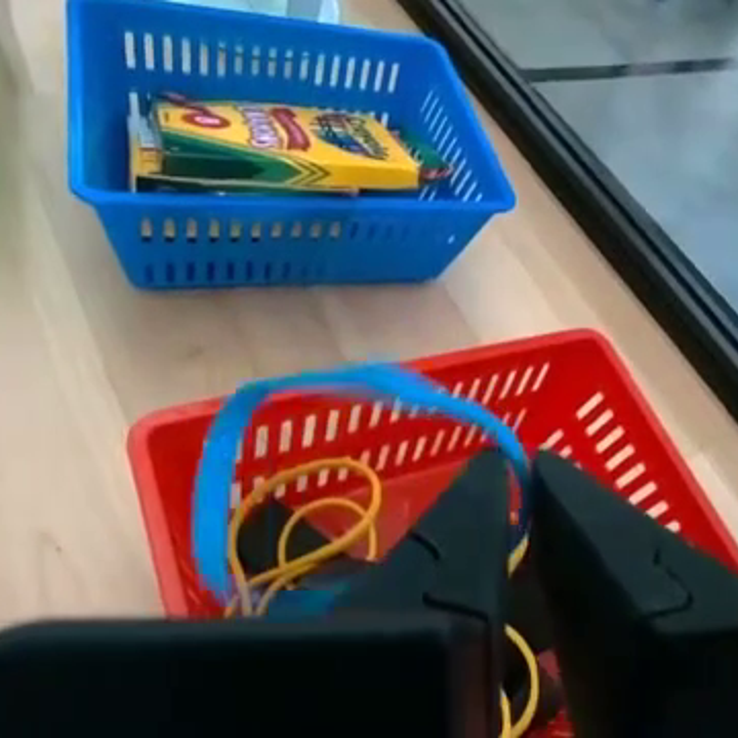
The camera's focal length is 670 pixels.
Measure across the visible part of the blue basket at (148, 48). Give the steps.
True span: about 15.2 cm
Edge pixels: (70, 144), (488, 144)
Span in pixels = 488 - 70 = 418 px
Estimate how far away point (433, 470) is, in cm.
24.2
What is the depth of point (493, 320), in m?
0.300
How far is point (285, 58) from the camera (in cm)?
29.3
